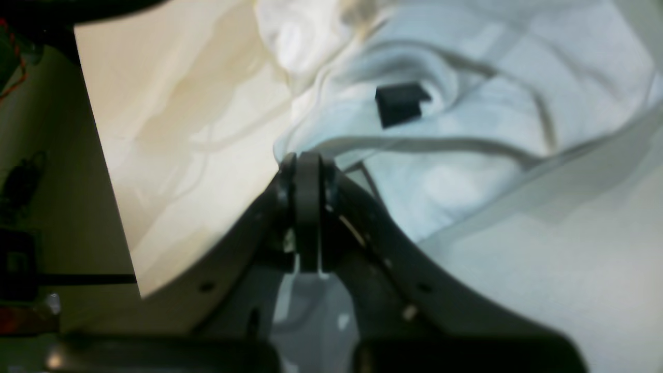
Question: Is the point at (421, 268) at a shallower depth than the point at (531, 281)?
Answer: yes

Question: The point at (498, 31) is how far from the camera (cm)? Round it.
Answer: 16 centimeters

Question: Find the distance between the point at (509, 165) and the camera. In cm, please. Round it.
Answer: 15 centimeters

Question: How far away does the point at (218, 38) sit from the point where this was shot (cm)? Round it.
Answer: 25 centimeters

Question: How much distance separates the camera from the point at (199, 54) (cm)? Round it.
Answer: 26 centimeters

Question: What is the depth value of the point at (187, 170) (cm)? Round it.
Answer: 23 centimeters

